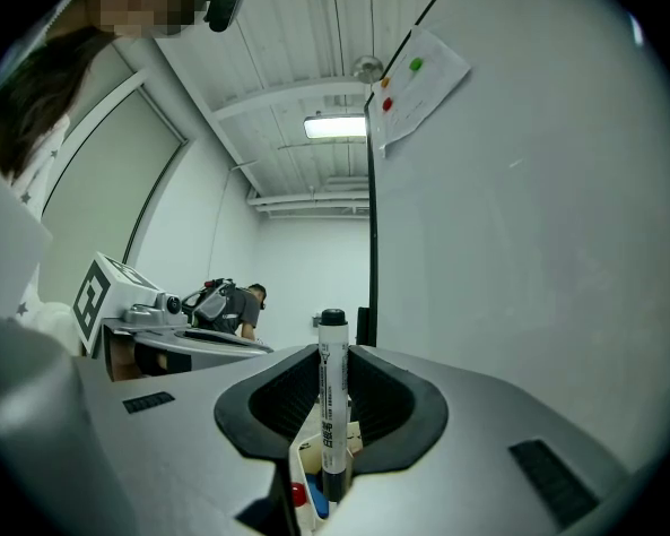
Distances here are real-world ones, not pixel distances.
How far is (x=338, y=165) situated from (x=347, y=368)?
7.748ft

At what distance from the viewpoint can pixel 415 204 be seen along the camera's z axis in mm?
188

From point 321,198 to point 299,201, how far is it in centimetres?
34.0

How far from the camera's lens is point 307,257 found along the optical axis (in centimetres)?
236.1

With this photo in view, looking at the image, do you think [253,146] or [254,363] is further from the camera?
[253,146]

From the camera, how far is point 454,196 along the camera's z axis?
13.5cm

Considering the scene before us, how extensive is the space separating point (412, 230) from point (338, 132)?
156.1 centimetres

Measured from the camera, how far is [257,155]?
181.7cm

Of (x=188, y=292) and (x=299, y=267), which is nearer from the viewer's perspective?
(x=188, y=292)

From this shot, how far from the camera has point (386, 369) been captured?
7.3 cm

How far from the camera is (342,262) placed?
7.580 feet

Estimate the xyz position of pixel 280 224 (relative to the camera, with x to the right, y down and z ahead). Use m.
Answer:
(-0.840, -0.670, 2.515)

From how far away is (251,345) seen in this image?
133mm

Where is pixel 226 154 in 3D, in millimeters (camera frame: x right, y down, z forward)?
(-1319, -1366, 1608)

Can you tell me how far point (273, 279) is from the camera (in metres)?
2.318

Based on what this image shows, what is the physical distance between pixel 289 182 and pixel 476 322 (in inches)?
105.78

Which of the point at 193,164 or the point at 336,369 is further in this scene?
the point at 193,164

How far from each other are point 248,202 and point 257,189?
0.234 metres

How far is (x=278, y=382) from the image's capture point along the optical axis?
0.063m

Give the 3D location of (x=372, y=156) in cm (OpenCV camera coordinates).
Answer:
(8.0, -23.5, 31.7)

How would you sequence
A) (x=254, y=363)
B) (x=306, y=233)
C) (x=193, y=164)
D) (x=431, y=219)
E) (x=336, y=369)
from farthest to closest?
(x=306, y=233) → (x=193, y=164) → (x=431, y=219) → (x=336, y=369) → (x=254, y=363)

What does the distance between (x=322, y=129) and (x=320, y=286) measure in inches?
70.32

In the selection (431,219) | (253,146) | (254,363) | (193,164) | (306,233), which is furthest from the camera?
(306,233)
